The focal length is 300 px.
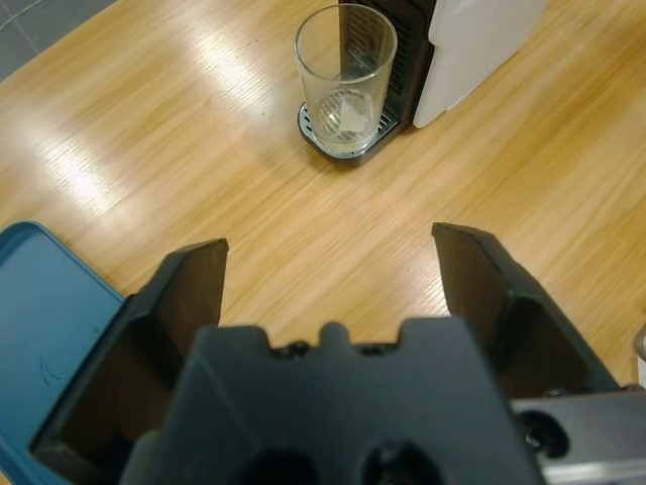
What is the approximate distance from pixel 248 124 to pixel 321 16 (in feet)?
0.439

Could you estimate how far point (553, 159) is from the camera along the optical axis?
29.2 centimetres

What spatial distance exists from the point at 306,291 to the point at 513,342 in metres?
0.201

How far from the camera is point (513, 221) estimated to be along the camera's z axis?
0.278 metres

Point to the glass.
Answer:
(343, 76)

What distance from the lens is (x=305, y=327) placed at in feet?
0.858

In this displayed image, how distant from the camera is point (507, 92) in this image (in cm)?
31.4

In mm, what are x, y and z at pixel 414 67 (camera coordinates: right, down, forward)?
(64, -147, 225)

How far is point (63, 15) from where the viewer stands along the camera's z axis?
1447 millimetres

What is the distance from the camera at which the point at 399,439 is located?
0.135 feet

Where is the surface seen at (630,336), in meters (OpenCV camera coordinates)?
(0.256, 0.064, 0.248)

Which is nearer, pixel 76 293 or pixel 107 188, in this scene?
pixel 76 293

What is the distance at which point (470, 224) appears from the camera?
0.915ft

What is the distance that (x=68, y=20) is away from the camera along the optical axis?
1.433 m

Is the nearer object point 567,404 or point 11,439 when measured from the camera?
point 567,404

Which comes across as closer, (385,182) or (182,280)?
(182,280)

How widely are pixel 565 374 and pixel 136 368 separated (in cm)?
9.9

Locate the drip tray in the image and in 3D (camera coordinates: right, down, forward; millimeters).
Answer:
(357,157), at (26, -98, 281)

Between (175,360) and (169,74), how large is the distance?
376mm
